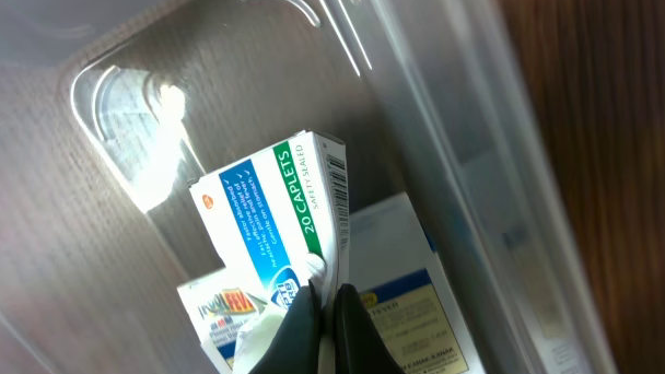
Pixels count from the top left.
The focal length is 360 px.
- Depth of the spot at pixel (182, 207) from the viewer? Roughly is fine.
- Somewhere near 16cm.
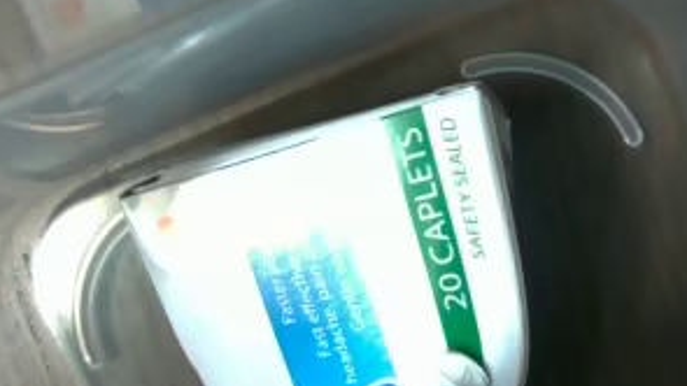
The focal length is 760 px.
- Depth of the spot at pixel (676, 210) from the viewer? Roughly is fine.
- Somewhere near 12cm.
